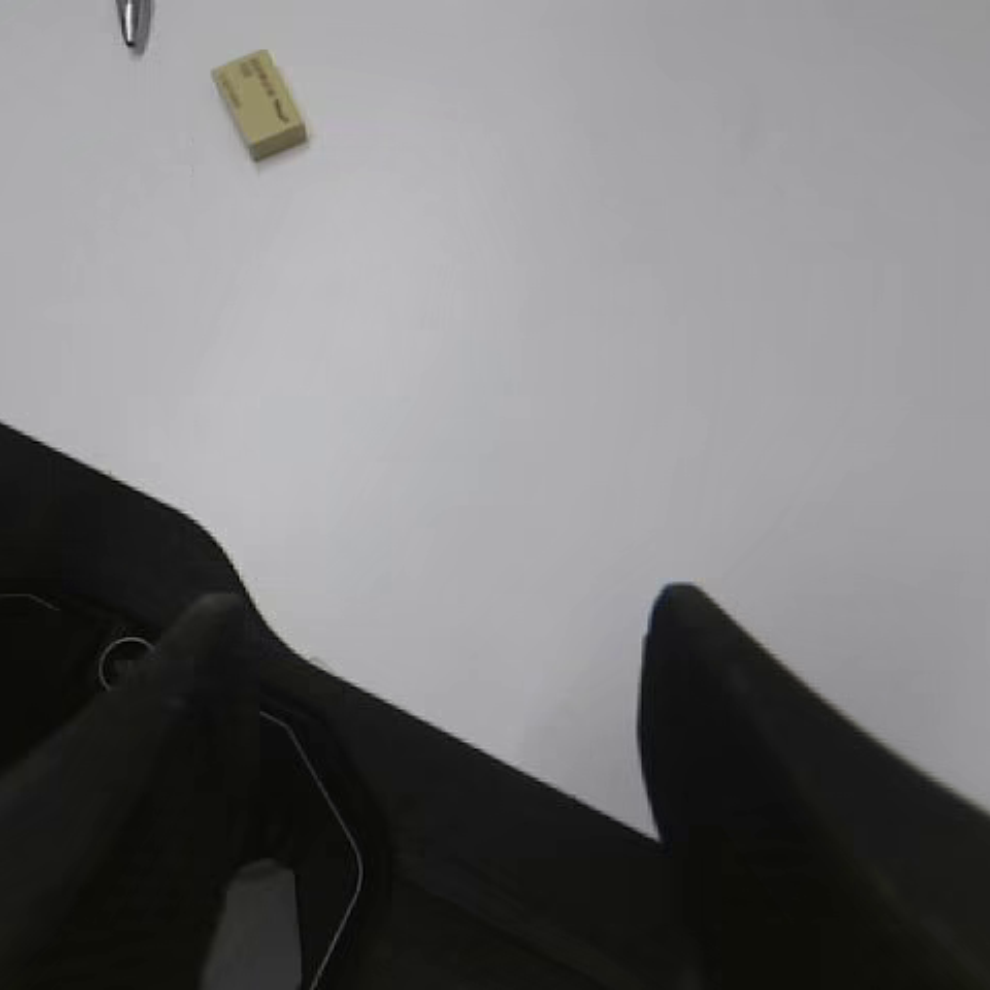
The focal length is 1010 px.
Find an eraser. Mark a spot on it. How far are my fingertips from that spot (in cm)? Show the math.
Where the fingertips would meet: pixel (452, 669), depth ≈ 12.1 cm
Eraser: pixel (254, 91), depth ≈ 34.6 cm
Ahead = object depth - fingertip depth = 34.6 - 12.1 = 22.5 cm
Right of the fingertips ≈ -6.9 cm
Down from the fingertips ≈ -15.0 cm
Straight-line distance = √(ahead² + right² + down²) = √(22.5² + (-6.9)² + (-15.0)²) = 27.9 cm
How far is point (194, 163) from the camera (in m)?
0.352
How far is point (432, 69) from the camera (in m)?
0.360
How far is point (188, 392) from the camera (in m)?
0.336
